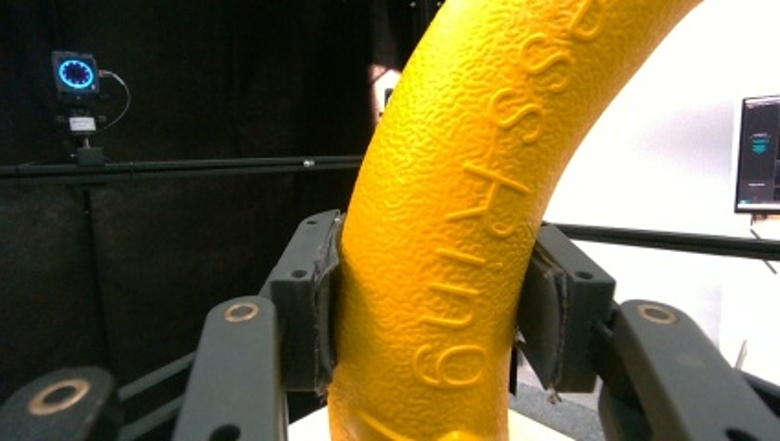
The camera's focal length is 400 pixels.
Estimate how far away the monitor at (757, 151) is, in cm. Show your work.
True span ≈ 34.6 cm
Opposite edges: (757, 98), (757, 212)
Apparent span = 212 - 98 = 114 px
Depth = focal length * true span / apparent span = 400 * 34.6 / 114 = 121.4 cm
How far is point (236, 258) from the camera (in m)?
1.13
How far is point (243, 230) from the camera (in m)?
1.13
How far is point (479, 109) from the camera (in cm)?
6.9
